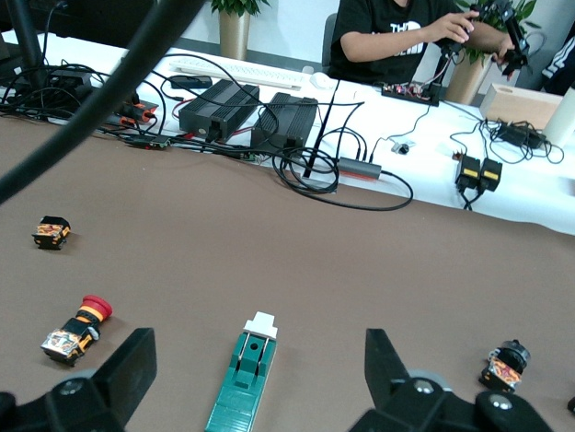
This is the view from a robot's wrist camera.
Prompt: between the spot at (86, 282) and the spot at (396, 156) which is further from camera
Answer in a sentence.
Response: The spot at (396, 156) is more distant.

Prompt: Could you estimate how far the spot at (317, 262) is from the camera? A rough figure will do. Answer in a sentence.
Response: That's 57 cm.

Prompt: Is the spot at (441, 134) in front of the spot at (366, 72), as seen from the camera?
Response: yes

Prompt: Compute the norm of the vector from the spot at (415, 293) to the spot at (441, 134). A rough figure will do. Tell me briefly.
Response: Around 66 cm, point to point.

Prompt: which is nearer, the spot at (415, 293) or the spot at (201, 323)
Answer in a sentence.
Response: The spot at (201, 323) is the nearer one.

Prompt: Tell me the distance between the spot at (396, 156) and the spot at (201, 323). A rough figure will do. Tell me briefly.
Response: 65 cm or so.

